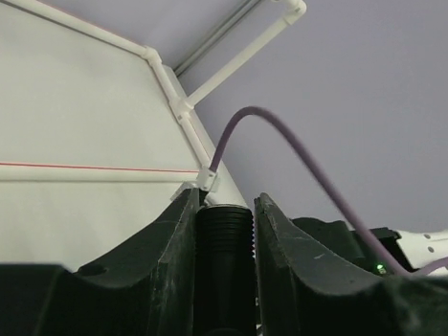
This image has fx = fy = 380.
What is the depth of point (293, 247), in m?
0.090
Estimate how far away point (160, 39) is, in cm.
101.2
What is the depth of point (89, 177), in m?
0.568
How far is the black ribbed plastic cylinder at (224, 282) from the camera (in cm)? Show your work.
Actual size ≈ 4.1 cm
Edge pixels: (224, 205), (224, 327)
Size in pixels = 327 − 205 = 122 px
Depth = focal length × actual size / size in pixels = 380 × 4.1 / 122 = 12.8 cm
